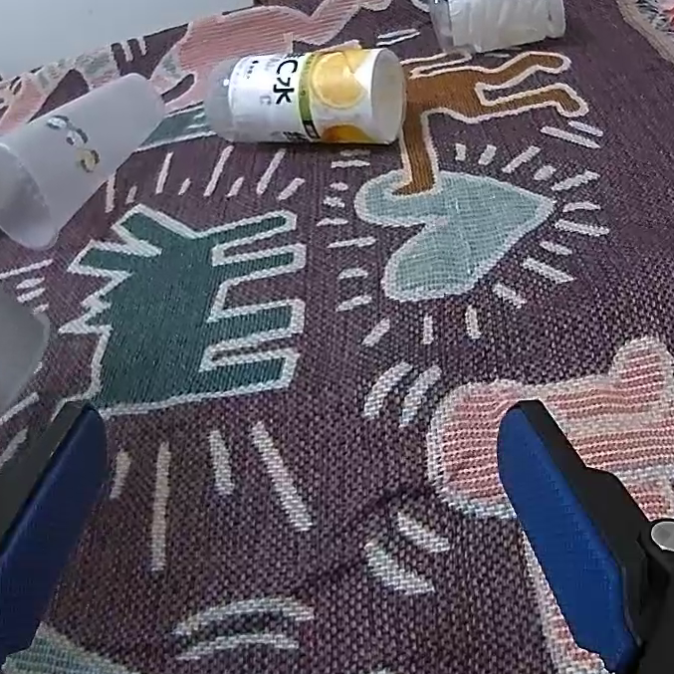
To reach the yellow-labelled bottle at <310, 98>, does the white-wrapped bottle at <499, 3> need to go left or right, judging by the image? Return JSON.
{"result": "left"}

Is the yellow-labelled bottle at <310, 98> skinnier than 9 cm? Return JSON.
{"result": true}

